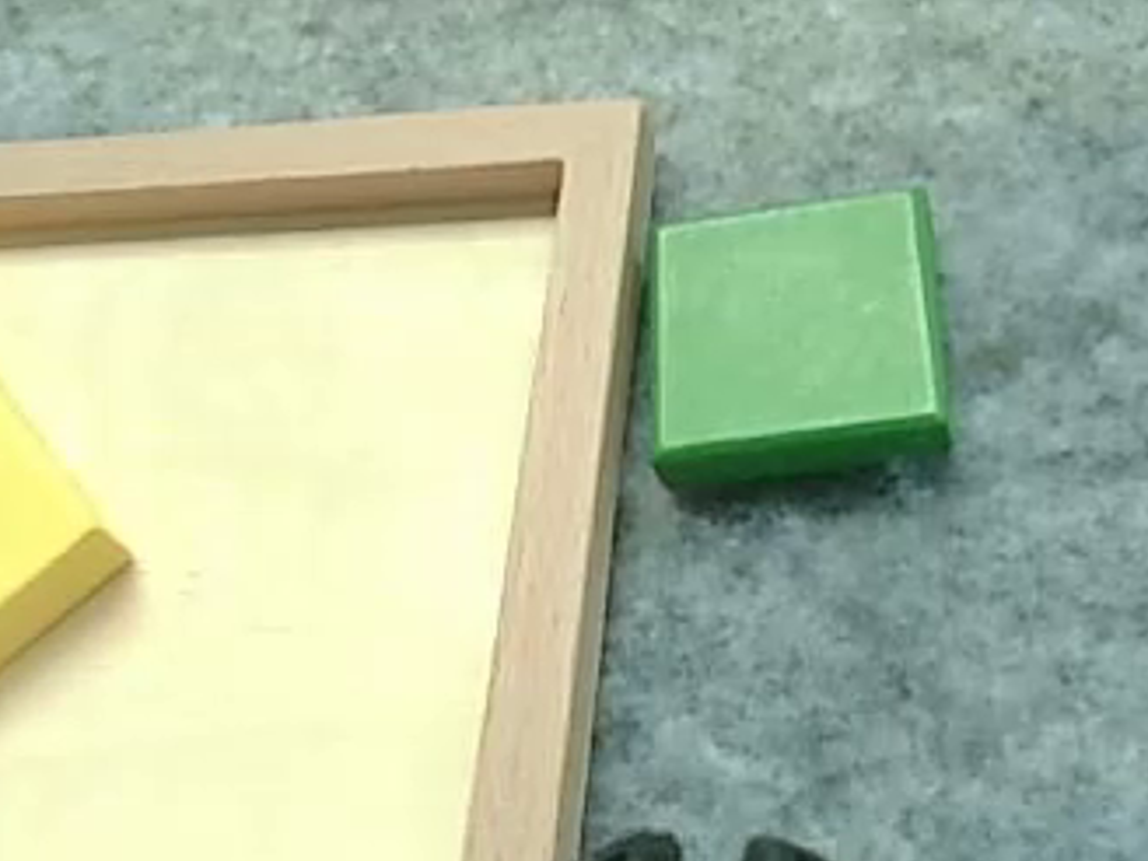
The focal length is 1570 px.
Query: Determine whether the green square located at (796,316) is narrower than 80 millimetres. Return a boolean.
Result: True
